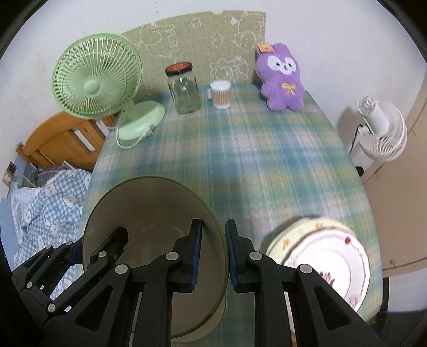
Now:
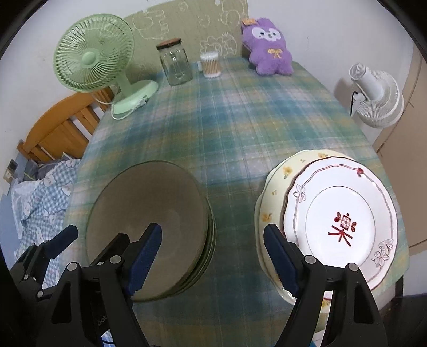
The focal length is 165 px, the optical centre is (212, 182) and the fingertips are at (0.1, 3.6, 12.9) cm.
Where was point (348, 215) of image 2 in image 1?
[329, 274]
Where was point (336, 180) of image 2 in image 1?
[326, 246]
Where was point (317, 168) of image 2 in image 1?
[311, 239]
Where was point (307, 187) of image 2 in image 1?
[299, 257]
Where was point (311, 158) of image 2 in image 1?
[307, 229]
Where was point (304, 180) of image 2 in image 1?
[298, 251]
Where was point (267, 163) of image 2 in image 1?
[269, 223]
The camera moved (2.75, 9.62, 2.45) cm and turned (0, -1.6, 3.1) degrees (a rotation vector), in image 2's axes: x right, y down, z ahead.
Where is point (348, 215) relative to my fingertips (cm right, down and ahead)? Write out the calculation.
Same point in image 1: (329, 274)
Lens distortion: too large to triangulate
Depth by eye ≈ 15.6 cm
Right of the camera ≈ 17.6 cm
Down from the camera ≈ 4.2 cm
From the fingertips = (right, down, depth) - fingertips = (17.6, 4.2, 15.6) - (0.1, 3.6, 12.9) = (17.5, 0.6, 2.7) cm
Between the fingers? no
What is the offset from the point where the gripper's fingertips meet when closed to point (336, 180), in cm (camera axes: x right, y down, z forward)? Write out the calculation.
Same point in image 1: (326, 246)
Lens distortion: too large to triangulate
Depth by eye ≈ 17.3 cm
Right of the camera ≈ 16.4 cm
Down from the camera ≈ -0.3 cm
From the fingertips = (right, down, depth) - fingertips = (16.4, -0.3, 17.3) - (0.1, 3.6, 12.9) = (16.3, -3.9, 4.4) cm
Between the fingers? no
